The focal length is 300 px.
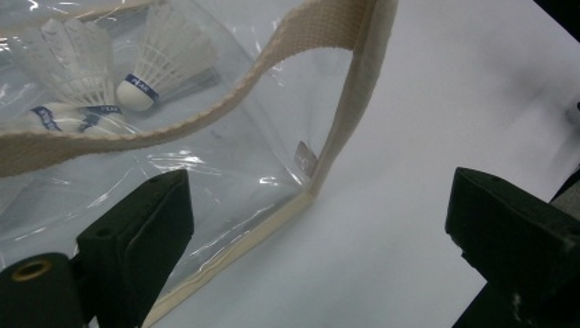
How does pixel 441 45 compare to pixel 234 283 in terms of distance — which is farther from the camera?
pixel 441 45

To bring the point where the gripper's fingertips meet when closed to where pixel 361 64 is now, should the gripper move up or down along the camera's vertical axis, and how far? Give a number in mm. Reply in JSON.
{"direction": "up", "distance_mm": 40}

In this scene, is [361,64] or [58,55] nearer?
[361,64]

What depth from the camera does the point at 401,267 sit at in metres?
0.25

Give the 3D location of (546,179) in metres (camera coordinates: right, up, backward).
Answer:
(0.302, -0.019, -0.344)

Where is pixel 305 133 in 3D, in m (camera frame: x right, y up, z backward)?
(0.015, 0.028, -0.274)

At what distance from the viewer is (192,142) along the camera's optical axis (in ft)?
0.79

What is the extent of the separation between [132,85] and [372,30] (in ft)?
0.64

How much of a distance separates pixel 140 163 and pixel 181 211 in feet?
0.54

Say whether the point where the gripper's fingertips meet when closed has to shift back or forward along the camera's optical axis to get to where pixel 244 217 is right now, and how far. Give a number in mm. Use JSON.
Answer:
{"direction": "forward", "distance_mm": 115}

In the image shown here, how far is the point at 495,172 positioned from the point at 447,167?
65mm

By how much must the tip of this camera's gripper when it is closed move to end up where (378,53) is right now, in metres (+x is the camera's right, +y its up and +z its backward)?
(0.017, 0.041, 0.019)

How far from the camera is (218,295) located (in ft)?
0.66

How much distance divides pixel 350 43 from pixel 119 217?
0.276ft

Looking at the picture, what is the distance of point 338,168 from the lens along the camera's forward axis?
269mm

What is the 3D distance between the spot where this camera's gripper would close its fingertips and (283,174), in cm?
13.9

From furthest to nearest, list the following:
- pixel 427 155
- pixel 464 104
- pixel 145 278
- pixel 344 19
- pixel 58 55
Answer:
pixel 464 104 → pixel 427 155 → pixel 58 55 → pixel 344 19 → pixel 145 278

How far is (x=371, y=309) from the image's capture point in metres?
0.23

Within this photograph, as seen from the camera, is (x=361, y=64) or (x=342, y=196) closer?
(x=361, y=64)

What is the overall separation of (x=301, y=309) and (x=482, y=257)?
16.2 cm

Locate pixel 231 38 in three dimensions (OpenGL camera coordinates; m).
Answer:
(-0.057, 0.124, -0.294)

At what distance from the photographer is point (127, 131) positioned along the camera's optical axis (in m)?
0.23

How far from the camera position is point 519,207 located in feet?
0.23

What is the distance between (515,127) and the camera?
0.36 m

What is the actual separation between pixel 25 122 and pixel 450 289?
0.34m

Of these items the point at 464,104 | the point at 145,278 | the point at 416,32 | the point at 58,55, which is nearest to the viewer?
the point at 145,278

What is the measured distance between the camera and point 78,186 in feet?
0.67
